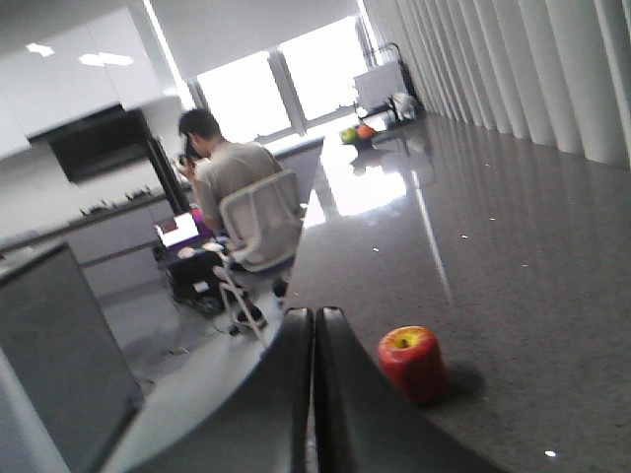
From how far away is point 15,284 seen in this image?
6.196 feet

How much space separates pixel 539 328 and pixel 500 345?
49mm

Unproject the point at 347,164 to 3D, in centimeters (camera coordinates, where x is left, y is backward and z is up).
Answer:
(-14.4, -211.6, 25.0)

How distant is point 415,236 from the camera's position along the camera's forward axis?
3.167ft

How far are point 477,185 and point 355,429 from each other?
3.741 ft

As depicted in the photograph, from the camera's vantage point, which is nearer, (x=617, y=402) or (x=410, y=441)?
(x=410, y=441)

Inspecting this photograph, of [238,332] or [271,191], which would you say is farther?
[238,332]

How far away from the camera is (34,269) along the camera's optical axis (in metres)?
2.005

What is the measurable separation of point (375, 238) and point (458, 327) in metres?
0.452

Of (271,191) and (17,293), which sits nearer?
(17,293)

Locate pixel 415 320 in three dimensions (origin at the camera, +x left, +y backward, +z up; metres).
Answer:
(-0.135, -0.651, -0.133)

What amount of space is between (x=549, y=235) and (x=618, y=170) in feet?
0.950

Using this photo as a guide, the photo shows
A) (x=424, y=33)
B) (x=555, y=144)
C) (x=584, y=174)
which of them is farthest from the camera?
(x=424, y=33)

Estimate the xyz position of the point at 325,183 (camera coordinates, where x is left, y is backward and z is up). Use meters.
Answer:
(-0.043, -1.845, 0.143)

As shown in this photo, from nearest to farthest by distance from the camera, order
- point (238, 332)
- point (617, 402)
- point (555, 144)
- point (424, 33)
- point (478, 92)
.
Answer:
point (617, 402), point (555, 144), point (478, 92), point (424, 33), point (238, 332)

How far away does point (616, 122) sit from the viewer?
3.037ft

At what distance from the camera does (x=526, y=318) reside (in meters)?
0.571

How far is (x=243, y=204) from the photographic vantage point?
2.332 metres

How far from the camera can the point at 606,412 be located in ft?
1.332

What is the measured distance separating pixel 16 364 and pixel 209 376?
0.970 meters

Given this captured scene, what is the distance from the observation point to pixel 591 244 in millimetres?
687

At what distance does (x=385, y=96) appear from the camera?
9.724 feet

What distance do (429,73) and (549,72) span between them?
54.74 inches
